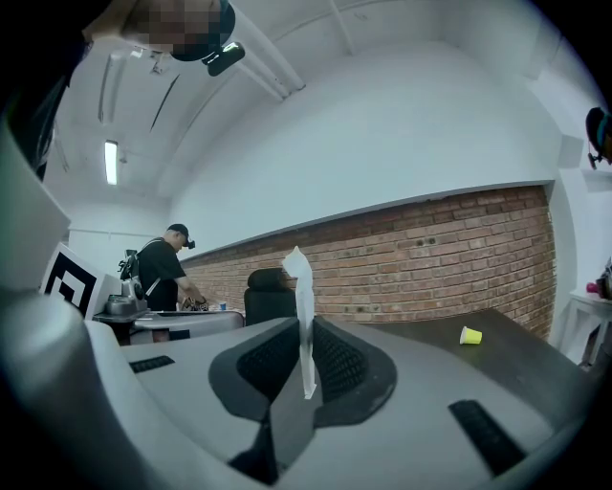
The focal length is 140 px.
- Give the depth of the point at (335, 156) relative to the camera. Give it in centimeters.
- It's 77.8 cm away.
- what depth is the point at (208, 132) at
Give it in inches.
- The depth is 58.9 in.
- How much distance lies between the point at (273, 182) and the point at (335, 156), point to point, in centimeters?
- Around 47.1 cm.
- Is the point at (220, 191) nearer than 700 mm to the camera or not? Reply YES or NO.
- NO.
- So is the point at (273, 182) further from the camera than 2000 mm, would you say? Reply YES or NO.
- NO.
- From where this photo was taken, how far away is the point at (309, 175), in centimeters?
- 85.6 cm from the camera.
